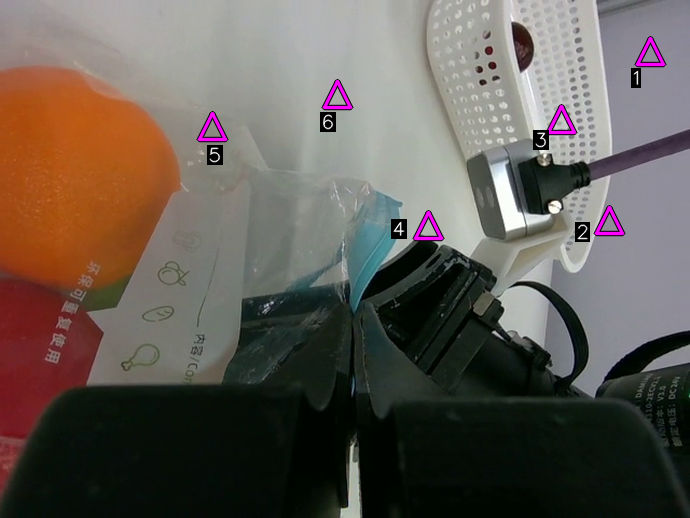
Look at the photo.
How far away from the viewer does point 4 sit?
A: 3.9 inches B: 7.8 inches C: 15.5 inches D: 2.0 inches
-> C
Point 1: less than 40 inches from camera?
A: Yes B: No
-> A
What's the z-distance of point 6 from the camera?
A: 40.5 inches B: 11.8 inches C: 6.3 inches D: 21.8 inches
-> B
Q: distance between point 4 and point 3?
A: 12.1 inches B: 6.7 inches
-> A
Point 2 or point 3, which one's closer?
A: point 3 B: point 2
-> A
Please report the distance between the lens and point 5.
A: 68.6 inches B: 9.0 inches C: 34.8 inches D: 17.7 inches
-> B
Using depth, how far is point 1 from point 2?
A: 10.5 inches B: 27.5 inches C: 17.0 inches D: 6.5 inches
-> A
